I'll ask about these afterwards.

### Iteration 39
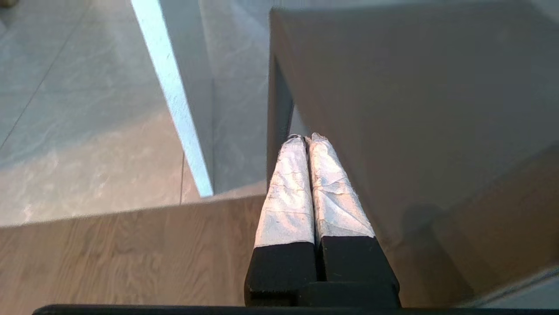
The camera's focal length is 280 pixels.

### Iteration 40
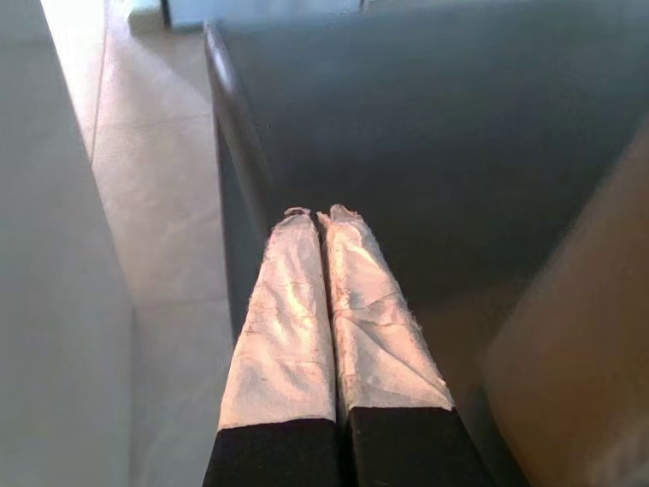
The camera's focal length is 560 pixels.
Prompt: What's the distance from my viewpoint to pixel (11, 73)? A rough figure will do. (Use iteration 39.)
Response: about 125 centimeters

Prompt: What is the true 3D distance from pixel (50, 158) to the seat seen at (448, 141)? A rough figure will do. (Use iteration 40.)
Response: about 45 centimeters

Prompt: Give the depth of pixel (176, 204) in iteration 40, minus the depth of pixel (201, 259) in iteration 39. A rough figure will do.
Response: 46 centimeters

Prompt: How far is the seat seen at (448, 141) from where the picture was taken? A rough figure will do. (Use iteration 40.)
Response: about 34 centimeters

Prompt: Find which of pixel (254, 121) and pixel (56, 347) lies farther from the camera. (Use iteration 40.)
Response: pixel (56, 347)

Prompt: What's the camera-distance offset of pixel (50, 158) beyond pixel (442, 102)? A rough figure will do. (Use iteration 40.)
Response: about 21 centimeters

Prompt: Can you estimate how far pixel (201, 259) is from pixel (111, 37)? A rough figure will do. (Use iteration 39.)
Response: about 136 centimeters

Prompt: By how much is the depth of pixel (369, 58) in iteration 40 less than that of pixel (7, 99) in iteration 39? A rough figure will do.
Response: 72 centimeters

